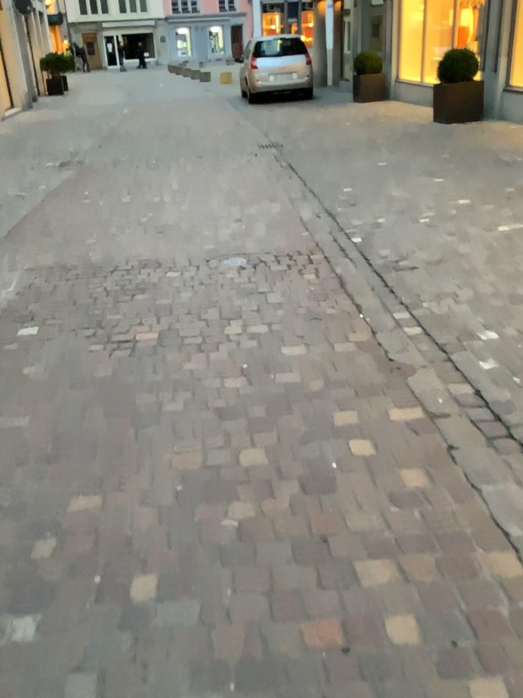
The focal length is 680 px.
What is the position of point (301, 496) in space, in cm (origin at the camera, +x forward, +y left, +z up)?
(215, -13, -47)

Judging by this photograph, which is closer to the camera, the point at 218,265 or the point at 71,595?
the point at 71,595

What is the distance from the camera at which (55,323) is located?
3.71m

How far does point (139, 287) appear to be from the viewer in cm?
419

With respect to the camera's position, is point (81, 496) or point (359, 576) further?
point (81, 496)

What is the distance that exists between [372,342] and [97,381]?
1.30m

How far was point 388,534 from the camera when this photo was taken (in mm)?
1962

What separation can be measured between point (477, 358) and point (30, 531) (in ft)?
6.60

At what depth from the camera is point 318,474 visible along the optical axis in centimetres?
226

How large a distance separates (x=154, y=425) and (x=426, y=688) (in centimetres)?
144

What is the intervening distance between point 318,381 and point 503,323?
3.65ft

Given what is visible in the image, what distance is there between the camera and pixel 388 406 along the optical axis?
2.67 m

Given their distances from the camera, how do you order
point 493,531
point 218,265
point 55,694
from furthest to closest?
point 218,265
point 493,531
point 55,694

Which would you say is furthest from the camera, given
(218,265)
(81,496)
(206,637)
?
(218,265)

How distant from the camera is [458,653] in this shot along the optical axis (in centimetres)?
156

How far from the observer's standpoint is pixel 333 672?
1527 mm

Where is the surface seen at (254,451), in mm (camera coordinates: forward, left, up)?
(2405, 27, -364)

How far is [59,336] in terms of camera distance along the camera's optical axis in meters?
3.53

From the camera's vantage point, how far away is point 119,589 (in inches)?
71.0

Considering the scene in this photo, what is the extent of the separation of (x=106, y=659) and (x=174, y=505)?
600 mm

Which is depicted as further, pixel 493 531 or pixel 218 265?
pixel 218 265

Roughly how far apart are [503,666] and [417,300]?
2468 millimetres

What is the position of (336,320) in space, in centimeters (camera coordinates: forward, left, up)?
(356, -40, 15)
